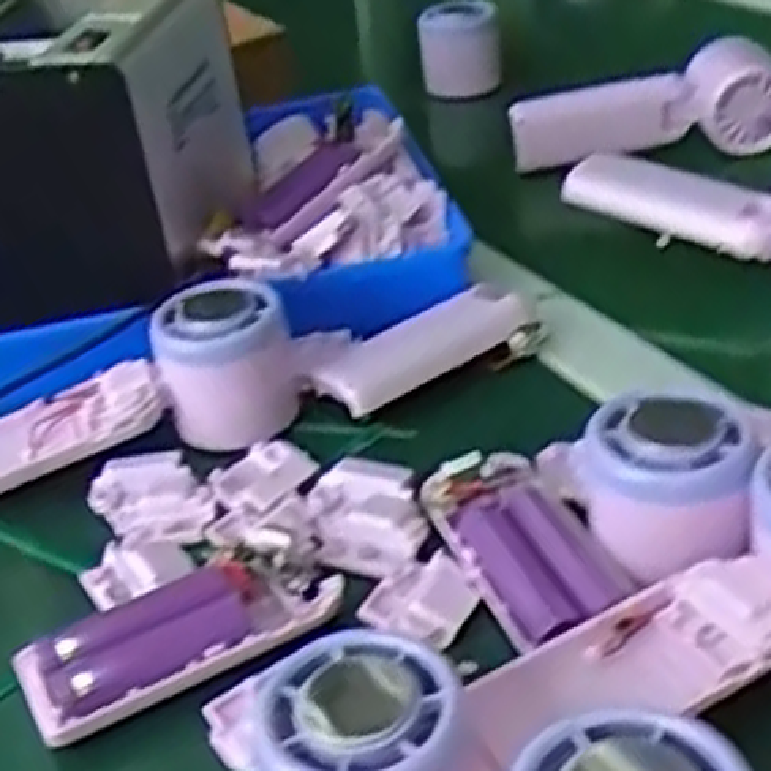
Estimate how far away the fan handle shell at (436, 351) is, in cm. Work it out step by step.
Endpoints: (320, 394), (522, 297)
True size ≈ 10.0 cm
Size in pixels = √((522 - 320)² + (394 - 297)²) = 224 px
Focal length ≈ 1220 px
Depth = focal length · true size / size in pixels = 1220 · 10.0 / 224 = 54.5 cm
